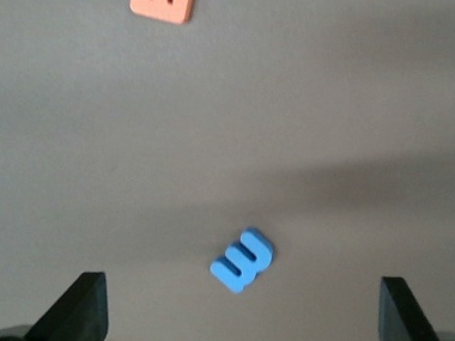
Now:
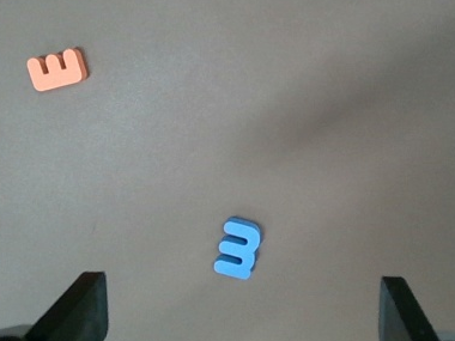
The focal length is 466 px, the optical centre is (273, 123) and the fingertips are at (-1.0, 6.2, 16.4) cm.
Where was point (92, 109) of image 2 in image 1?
[174, 55]
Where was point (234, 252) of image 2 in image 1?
[238, 261]
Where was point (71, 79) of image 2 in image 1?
[170, 16]
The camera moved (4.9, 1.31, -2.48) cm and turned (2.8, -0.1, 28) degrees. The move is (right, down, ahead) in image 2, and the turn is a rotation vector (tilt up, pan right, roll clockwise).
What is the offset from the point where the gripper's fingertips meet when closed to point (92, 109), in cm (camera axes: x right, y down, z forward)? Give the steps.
In image 1: (174, 55)
Lens distortion: small
With the camera's turn undone = (174, 55) rotated by (-2.8, 0.1, -28) degrees = (160, 131)
Disparity in x = 160 - 92 = 68 px
Pixels from centre = 160 - 273 = -113 px
Depth = (focal length * move right - pixels from centre * move ahead) / disparity = (466 * 4.9 - (-113) * (-2.48)) / 68 = (2283.4 - 280.24) / 68 = 2003.16 / 68 = 29.5 cm
Right of the camera = (x - centre x) * depth / focal length = (92 - 273) * 29.5 / 466 = -11.5 cm
Down from the camera = (y - centre y) * depth / focal length = (109 - 123) * 29.5 / 466 = -0.9 cm
Offset = (right, down, depth) - fingertips = (-11.5, -0.9, 29.5) - (-1.0, 6.2, 16.4) = (-10.5, -7.1, 13.1) cm
Would the fingertips close on that exact spot? no
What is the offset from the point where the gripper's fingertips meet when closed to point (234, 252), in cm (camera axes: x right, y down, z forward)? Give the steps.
In image 1: (238, 261)
Lens distortion: small
With the camera's turn undone = (238, 261) rotated by (-2.8, 0.1, -28) degrees = (314, 285)
Disparity in x = 314 - 234 = 80 px
Pixels from centre = 314 - 273 = 41 px
Depth = (focal length * move right - pixels from centre * move ahead) / disparity = (466 * 4.9 - 41 * (-2.48)) / 80 = (2283.4 - (-101.68)) / 80 = 2385.08 / 80 = 29.8 cm
Right of the camera = (x - centre x) * depth / focal length = (234 - 273) * 29.8 / 466 = -2.5 cm
Down from the camera = (y - centre y) * depth / focal length = (252 - 123) * 29.8 / 466 = 8.2 cm
Offset = (right, down, depth) - fingertips = (-2.5, 8.2, 29.8) - (-1.0, 6.2, 16.4) = (-1.5, 2.0, 13.4) cm
Would the fingertips close on that exact spot? no
